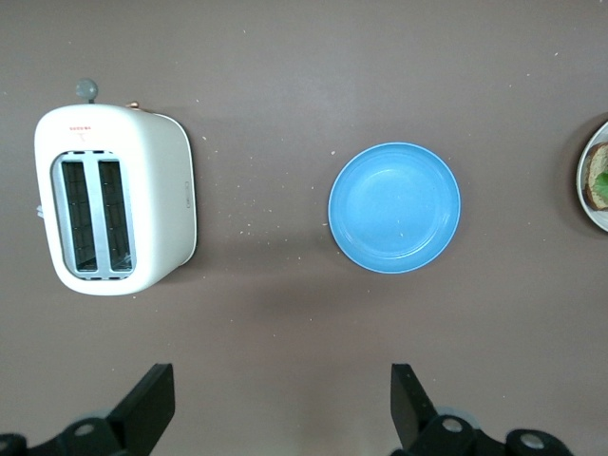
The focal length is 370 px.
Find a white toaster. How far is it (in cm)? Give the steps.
Location: (115, 163)
Edge pixels: (109, 106), (124, 293)
Size in the image = sqrt((124 - 109)^2 + (293 - 106)^2) = 188 px
Physical size: about 21.3 cm
Depth = focal length * physical size / size in the image = 370 * 21.3 / 188 = 41.9 cm
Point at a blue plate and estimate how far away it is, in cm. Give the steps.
Location: (395, 195)
Edge pixels: (329, 208), (460, 208)
Size in the image = 460 - 329 = 131 px
Physical size: about 19.7 cm
Depth = focal length * physical size / size in the image = 370 * 19.7 / 131 = 55.6 cm
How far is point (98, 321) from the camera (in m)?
0.616
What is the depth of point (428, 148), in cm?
55.7
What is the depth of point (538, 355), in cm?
62.3
